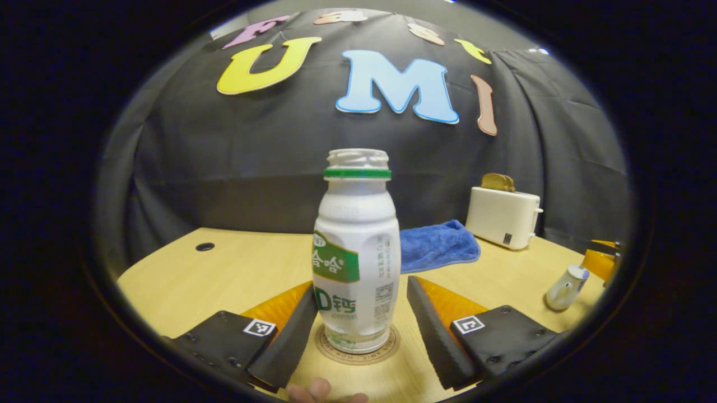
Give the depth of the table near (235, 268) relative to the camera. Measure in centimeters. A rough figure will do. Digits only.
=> 28
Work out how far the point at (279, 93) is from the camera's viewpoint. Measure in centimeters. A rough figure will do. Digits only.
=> 38
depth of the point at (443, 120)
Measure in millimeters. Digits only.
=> 433
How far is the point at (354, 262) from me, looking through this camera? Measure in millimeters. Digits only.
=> 92
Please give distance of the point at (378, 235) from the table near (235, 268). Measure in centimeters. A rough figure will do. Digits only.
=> 34
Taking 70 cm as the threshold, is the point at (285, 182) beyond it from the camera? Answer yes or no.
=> no
